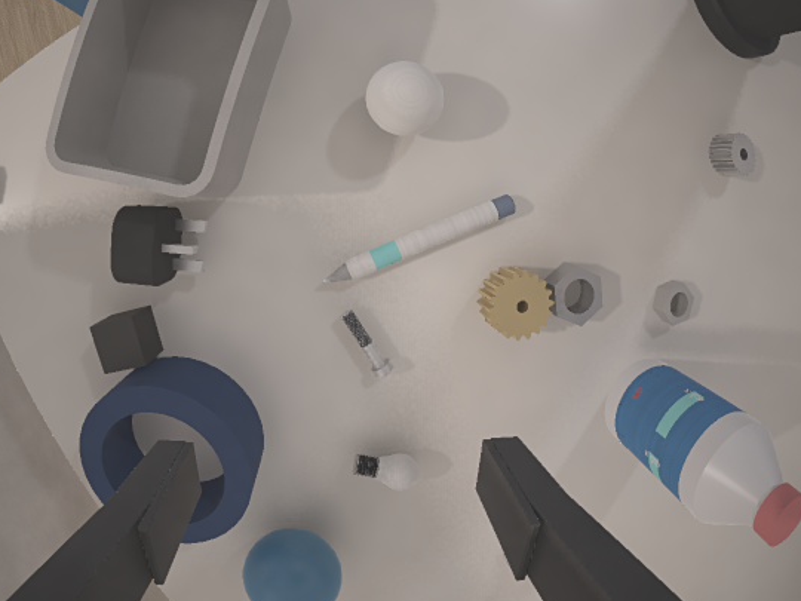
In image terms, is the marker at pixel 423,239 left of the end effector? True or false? False
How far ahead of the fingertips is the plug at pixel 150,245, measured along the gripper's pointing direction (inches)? It's 4.5 in.
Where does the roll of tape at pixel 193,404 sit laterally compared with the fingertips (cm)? I'd say 7.4 cm to the left.
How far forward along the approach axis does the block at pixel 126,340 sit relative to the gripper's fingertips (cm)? Around 13.1 cm forward.
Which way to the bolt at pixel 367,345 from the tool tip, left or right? It's right for the bolt at pixel 367,345.
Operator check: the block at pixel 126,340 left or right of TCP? For the block at pixel 126,340, it's left.
